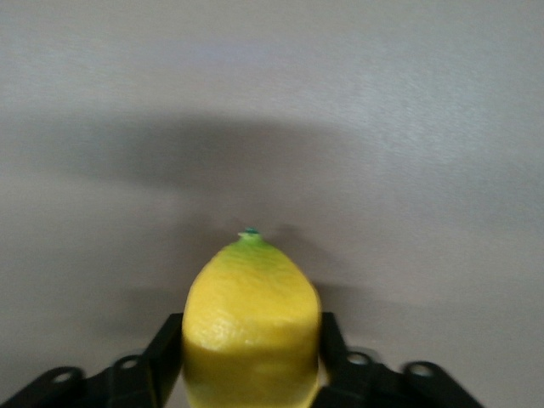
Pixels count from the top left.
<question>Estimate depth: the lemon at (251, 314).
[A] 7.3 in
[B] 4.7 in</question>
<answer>[B]</answer>
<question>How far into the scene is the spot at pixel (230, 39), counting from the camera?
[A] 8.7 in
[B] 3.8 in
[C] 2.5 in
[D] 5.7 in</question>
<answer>[D]</answer>
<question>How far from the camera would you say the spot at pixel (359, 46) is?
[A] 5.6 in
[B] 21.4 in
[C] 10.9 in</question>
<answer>[A]</answer>
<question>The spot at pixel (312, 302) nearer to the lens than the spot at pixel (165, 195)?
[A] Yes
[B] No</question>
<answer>[A]</answer>
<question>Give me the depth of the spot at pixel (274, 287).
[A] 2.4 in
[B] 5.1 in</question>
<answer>[B]</answer>
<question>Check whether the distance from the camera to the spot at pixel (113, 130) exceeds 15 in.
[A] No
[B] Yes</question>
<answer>[A]</answer>
